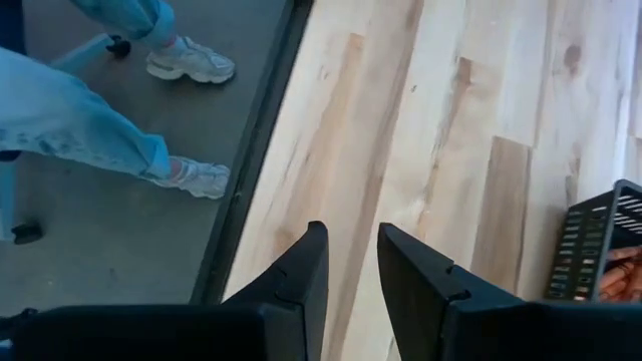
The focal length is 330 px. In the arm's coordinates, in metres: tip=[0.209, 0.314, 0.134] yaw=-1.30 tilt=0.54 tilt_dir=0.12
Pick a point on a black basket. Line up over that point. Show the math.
Black basket: pixel (603, 222)
Spot straight below the gripper: (323, 236)
Offset right in the image ≈ 0.198 m
Offset up in the image ≈ 0.011 m
Image right, in the arm's axes = (cos(yaw), sin(yaw)) = (cos(-1.30), sin(-1.30)) = (0.267, -0.964)
Image up, in the arm's axes = (-sin(yaw), cos(yaw)) = (0.964, 0.267)
Move = offset right × image right + offset up × image up = 0.198 × (0.267, -0.964) + 0.011 × (0.964, 0.267) = (0.063, -0.188) m
Goal = tip + move = (0.209, 0.314) + (0.063, -0.188) = (0.272, 0.126) m
Distance to move = √(0.063² + (-0.188)²) = 0.198 m
Lined up to begin with (within 0.02 m)? 0.198 ≥ 0.02, so no
